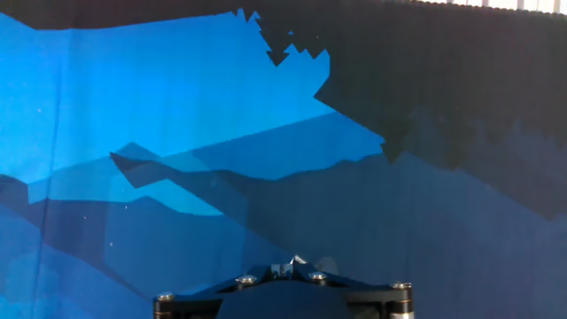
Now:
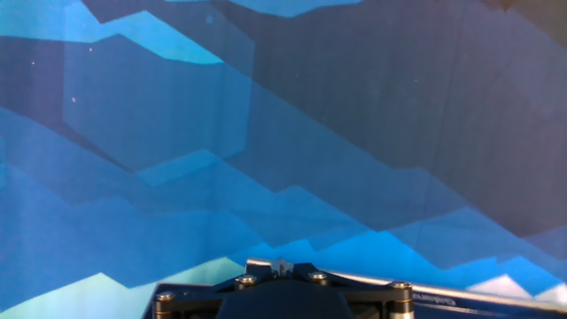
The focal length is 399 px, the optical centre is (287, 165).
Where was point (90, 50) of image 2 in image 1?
[126, 207]
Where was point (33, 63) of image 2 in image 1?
[84, 217]
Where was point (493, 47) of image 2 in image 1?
[446, 199]
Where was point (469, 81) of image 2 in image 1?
[429, 228]
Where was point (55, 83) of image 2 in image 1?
[97, 232]
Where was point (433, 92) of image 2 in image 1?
[398, 237]
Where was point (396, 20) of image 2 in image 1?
[360, 180]
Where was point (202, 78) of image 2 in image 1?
[207, 227]
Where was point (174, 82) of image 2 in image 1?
[185, 230]
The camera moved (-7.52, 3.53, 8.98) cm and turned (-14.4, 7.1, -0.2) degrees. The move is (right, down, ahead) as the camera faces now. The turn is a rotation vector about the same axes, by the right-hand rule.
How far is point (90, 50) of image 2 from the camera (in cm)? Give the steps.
Same point in image 1: (126, 207)
Lens distortion: small
Without the rotation = (126, 207) rotated by (14.4, -7.1, 0.2) degrees = (64, 105)
Shift in y = 105 - 50 = 55 px
Pixels from centre = 105 - 165 = -60 px
Depth = (focal length * move down - pixels from centre * move ahead) / shift = (399 * 3.53 - (-60) * 8.98) / 55 = (1408.47 - (-538.8)) / 55 = 1947.27 / 55 = 35.4 cm
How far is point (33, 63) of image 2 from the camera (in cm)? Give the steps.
Same point in image 1: (84, 217)
Lens distortion: small
Without the rotation = (84, 217) rotated by (14.4, -7.1, 0.2) degrees = (17, 115)
Shift in y = 115 - 63 = 52 px
Pixels from centre = 115 - 165 = -50 px
Depth = (focal length * move down - pixels from centre * move ahead) / shift = (399 * 3.53 - (-50) * 8.98) / 52 = (1408.47 - (-449)) / 52 = 1857.47 / 52 = 35.7 cm
